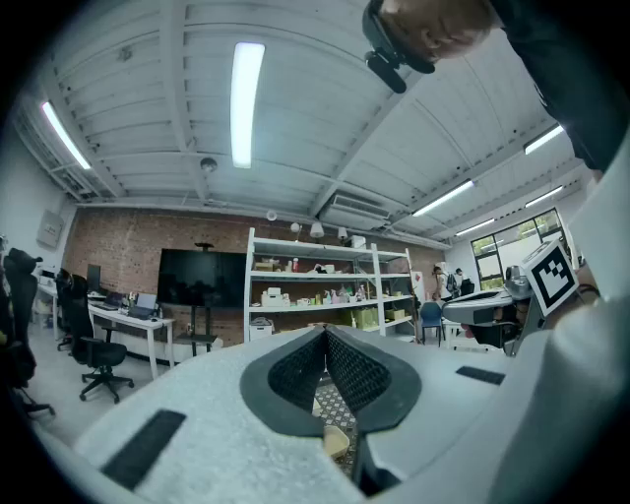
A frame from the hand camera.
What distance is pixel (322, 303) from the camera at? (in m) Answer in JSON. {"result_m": 1.97}
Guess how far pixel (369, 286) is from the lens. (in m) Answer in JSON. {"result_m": 2.32}
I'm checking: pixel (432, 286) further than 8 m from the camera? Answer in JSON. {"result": false}
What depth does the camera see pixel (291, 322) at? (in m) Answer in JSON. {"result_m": 2.14}
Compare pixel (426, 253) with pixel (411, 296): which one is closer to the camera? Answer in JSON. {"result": "pixel (411, 296)"}
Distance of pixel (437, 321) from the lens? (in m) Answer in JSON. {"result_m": 2.17}
